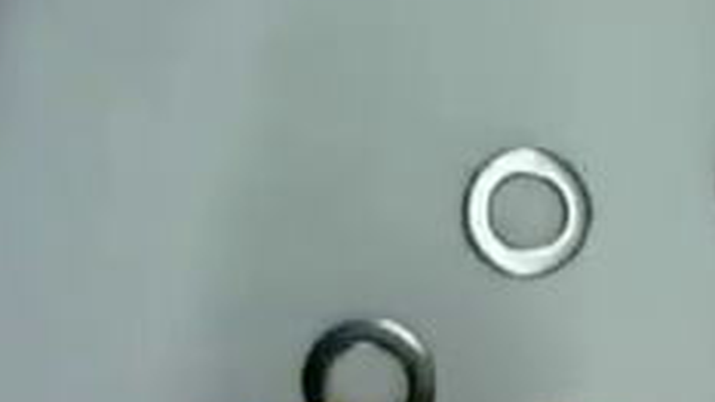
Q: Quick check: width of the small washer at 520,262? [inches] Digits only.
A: 1.4
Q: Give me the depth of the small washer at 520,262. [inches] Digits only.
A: 6.6
